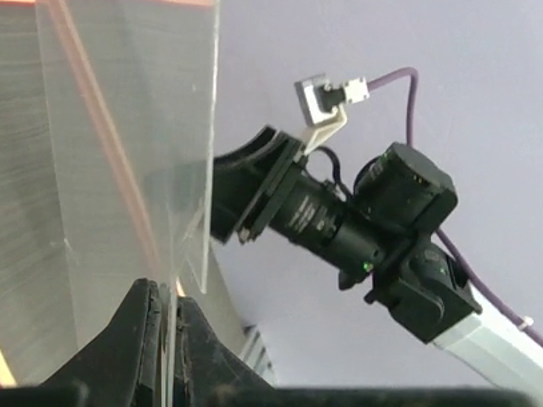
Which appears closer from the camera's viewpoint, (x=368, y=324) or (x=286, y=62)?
(x=286, y=62)

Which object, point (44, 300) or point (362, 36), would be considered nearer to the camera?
point (44, 300)

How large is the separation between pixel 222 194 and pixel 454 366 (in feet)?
2.069

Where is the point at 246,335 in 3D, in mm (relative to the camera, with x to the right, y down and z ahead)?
(-44, 220, 957)

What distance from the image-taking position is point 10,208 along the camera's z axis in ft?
1.611

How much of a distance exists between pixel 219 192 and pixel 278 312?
1.808 feet

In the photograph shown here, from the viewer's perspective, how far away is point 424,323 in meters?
0.511

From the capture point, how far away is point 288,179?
461 mm

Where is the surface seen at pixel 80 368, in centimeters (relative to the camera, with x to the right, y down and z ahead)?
(-2.9, 2.6, 8.5)

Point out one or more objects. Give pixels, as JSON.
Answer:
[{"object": "clear sheet", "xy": [128, 83]}]

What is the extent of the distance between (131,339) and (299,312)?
893mm

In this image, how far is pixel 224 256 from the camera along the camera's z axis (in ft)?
3.168

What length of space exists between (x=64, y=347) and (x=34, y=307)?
2.03 inches

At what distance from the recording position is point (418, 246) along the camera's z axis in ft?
1.596

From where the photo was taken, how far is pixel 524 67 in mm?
831

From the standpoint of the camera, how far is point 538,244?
87.8 centimetres

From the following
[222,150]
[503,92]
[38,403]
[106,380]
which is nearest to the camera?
[38,403]

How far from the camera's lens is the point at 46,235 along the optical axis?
1.737ft
